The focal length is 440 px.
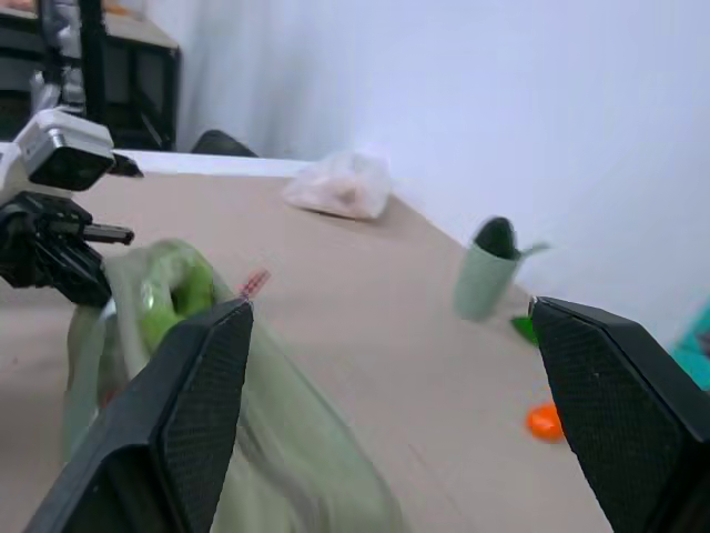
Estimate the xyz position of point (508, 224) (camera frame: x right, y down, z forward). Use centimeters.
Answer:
(20.1, -5.1, 56.0)

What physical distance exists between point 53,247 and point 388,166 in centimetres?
76.2

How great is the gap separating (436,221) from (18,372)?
0.702 m

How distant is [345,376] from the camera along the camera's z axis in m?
0.440

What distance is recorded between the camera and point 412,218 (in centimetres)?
87.6

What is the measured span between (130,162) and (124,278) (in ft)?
0.563

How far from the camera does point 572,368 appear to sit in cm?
8.5

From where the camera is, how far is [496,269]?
569 millimetres

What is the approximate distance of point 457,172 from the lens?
81.4cm

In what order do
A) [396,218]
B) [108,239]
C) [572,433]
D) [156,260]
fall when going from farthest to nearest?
[396,218], [108,239], [156,260], [572,433]

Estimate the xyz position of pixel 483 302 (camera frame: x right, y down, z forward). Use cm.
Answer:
(17.9, 5.1, 59.6)

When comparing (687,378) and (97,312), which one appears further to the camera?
(97,312)

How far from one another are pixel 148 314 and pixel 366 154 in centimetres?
85.6

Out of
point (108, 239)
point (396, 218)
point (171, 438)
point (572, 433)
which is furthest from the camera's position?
point (396, 218)

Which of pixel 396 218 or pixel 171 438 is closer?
pixel 171 438

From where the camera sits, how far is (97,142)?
298 millimetres

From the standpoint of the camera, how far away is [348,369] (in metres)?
0.451

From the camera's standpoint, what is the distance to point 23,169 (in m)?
0.281

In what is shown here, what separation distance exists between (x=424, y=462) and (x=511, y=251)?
0.308 meters

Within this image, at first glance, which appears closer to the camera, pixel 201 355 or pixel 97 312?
pixel 201 355

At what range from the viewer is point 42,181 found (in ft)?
0.936

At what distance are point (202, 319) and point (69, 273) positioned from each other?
24.8cm

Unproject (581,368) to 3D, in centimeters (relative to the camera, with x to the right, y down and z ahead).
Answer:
(4.3, 1.9, 8.2)
